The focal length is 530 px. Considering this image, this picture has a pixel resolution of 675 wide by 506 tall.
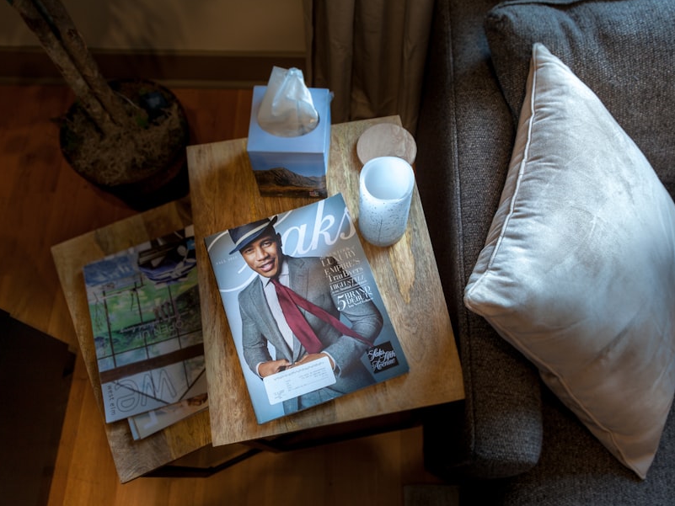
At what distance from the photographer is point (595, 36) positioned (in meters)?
0.89

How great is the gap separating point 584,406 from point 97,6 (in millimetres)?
1500

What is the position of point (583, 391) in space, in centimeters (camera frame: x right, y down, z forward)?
(37, 21, 79)

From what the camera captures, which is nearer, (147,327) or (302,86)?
(302,86)

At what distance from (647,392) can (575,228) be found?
0.95ft

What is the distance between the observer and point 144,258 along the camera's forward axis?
115cm

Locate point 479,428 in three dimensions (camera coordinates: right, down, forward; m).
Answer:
(0.21, 0.26, 0.78)

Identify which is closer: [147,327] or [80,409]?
[147,327]

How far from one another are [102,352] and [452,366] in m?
0.69

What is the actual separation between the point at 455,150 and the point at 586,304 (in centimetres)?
36

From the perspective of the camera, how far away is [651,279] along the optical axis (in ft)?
2.56

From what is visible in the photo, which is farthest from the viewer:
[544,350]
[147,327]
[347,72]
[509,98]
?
[347,72]

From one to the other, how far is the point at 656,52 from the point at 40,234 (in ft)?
5.06

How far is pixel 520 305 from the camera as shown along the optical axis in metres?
0.70

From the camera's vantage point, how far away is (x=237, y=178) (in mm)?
960

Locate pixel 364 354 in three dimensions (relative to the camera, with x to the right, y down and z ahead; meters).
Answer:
(0.04, 0.16, 0.81)

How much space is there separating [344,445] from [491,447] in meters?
0.61

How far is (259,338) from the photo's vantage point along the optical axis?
32.2 inches

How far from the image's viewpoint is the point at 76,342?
1.43 m

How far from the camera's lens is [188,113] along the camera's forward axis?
1.66 meters

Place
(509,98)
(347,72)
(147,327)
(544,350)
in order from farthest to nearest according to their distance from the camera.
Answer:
(347,72), (147,327), (509,98), (544,350)

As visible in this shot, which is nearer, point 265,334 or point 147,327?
point 265,334

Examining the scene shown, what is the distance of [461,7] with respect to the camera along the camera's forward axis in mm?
1024
